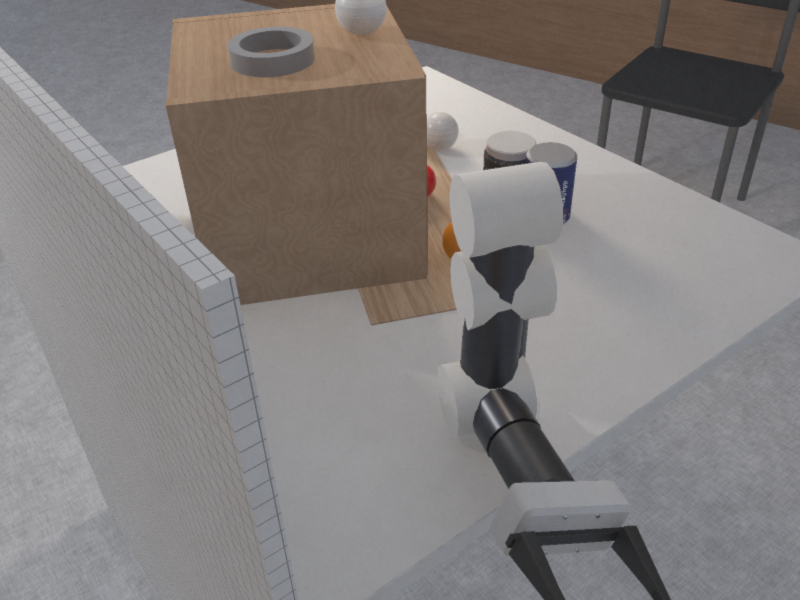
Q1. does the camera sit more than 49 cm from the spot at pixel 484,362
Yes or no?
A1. Yes

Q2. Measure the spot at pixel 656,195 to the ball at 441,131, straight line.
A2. About 37.2 cm

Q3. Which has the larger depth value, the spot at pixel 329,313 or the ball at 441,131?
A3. The ball at 441,131

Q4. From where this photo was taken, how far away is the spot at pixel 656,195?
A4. About 127.0 cm

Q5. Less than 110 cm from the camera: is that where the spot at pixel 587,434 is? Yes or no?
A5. Yes

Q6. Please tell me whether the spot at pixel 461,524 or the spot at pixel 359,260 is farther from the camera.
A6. The spot at pixel 359,260

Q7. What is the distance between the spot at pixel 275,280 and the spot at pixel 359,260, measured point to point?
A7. About 11.5 cm

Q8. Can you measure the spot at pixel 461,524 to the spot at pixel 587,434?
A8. About 18.7 cm

